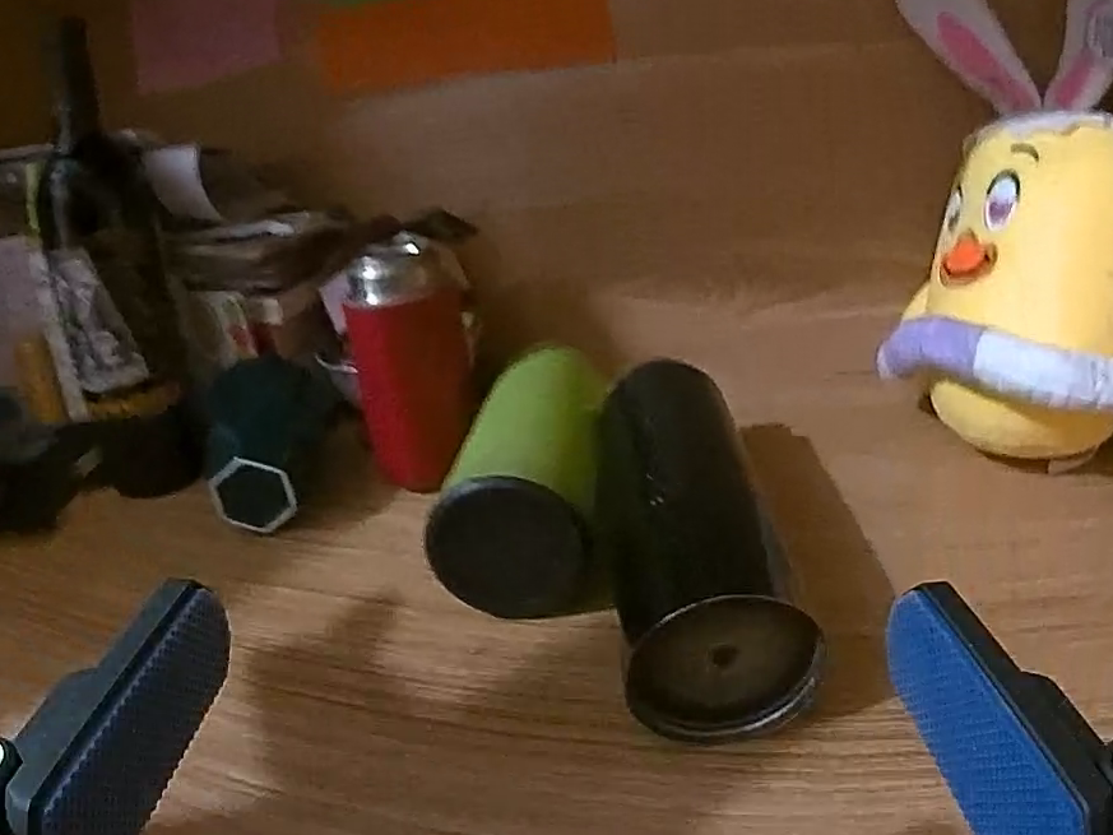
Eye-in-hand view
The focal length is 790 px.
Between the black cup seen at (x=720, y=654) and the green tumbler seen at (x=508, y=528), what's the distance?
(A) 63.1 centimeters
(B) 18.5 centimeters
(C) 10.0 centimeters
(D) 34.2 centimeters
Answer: C
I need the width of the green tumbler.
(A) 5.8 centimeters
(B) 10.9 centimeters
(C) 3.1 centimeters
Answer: A
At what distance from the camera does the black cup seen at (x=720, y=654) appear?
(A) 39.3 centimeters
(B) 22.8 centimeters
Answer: B
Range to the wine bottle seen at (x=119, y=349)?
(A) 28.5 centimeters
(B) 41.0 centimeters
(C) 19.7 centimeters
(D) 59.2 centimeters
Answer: B
